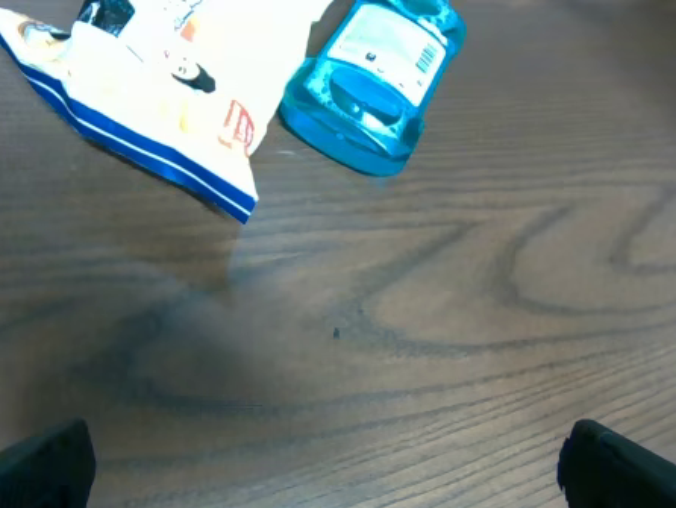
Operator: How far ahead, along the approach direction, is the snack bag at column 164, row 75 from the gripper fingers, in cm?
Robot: around 15.0 cm
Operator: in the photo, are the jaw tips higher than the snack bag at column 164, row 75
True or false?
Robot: false
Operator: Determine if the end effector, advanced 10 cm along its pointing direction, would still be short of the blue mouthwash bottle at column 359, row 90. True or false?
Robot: true
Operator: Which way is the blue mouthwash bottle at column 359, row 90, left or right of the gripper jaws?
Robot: right
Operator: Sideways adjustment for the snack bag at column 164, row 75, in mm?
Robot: left by 67 mm
